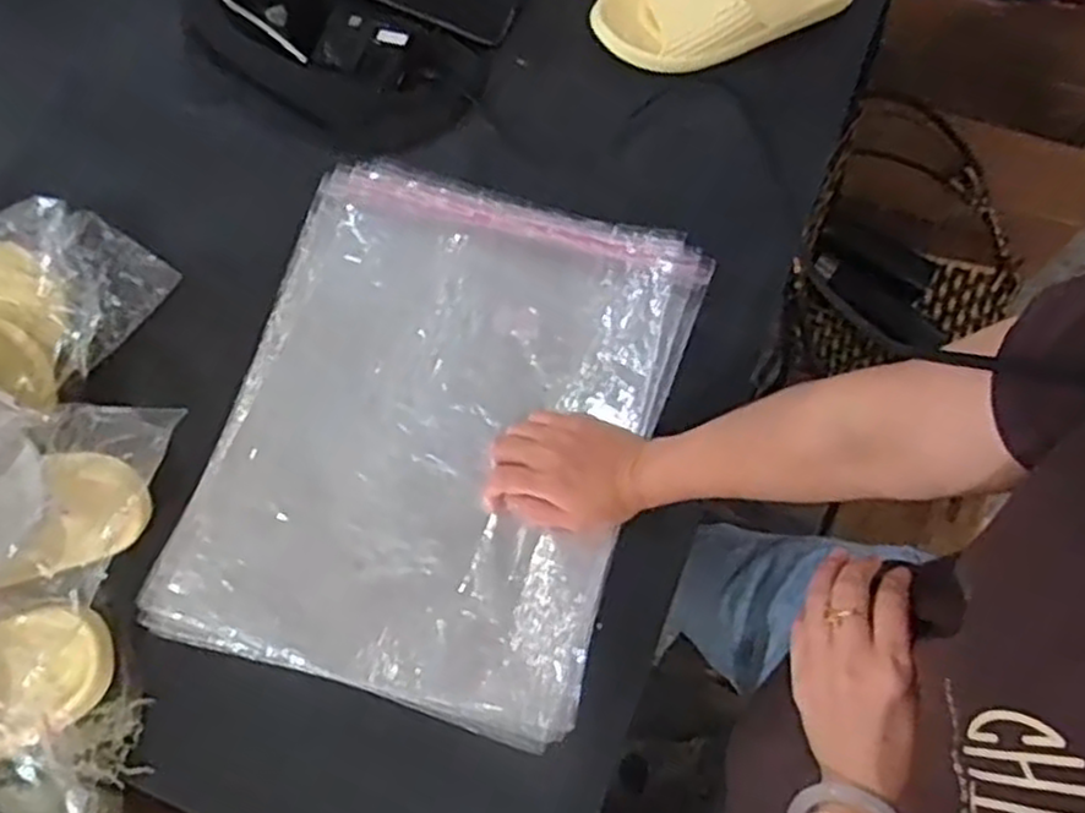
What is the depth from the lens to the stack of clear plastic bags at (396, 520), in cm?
66.5
